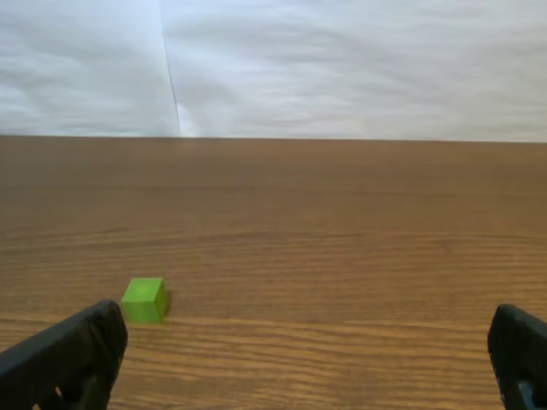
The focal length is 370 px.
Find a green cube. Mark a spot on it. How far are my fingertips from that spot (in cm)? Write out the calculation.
Where the fingertips would meet: at (308, 319), depth: about 9.8 cm
Green cube: at (145, 298), depth: about 29.4 cm
Ahead = object depth - fingertip depth = 29.4 - 9.8 = 19.6 cm
Right of the fingertips: about -12.9 cm
Down from the fingertips: about 4.2 cm
Distance = sqrt(ahead^2 + right^2 + down^2) = sqrt(19.6^2 + (-12.9)^2 + 4.2^2) = 23.8 cm
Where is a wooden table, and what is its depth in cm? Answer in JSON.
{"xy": [421, 229], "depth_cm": 41.4}
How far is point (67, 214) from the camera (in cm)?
43.6
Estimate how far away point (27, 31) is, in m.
0.544
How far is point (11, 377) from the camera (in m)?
0.066
